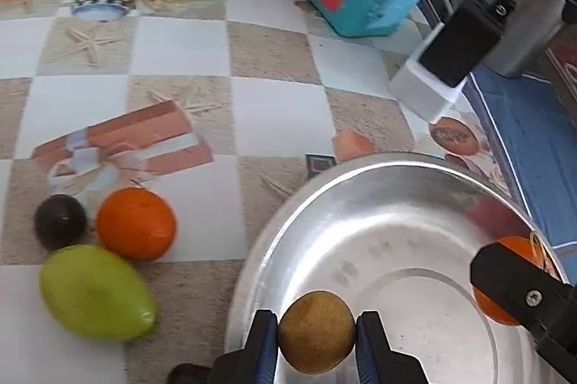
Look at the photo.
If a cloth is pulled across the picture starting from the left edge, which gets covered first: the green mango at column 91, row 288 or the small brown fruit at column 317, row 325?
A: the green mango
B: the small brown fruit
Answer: A
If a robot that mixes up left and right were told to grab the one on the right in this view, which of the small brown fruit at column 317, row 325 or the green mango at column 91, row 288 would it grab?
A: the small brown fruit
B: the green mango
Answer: B
